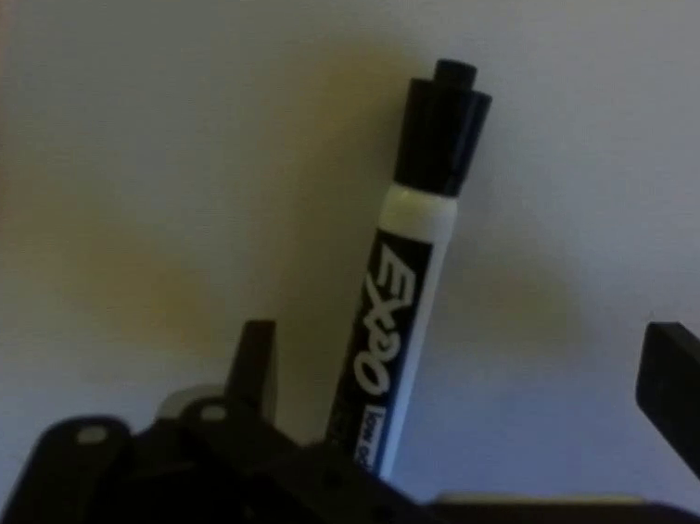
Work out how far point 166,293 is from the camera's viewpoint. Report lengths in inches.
6.4in
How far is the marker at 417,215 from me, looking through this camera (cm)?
15.1cm
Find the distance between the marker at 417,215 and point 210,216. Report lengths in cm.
4.9cm
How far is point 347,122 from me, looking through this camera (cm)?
15.6cm
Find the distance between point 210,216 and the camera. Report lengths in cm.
15.9cm
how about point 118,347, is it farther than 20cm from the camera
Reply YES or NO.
NO
